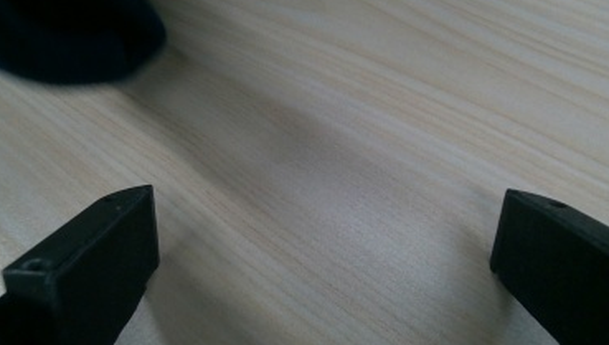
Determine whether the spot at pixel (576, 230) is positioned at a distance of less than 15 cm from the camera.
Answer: yes
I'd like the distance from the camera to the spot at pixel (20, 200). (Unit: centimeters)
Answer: 10.4 cm
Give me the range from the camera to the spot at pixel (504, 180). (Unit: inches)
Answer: 4.5 in
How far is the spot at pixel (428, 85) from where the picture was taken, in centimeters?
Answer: 13.0 cm
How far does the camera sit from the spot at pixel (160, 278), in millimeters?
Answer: 96 mm
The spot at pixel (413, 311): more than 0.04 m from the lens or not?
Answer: yes
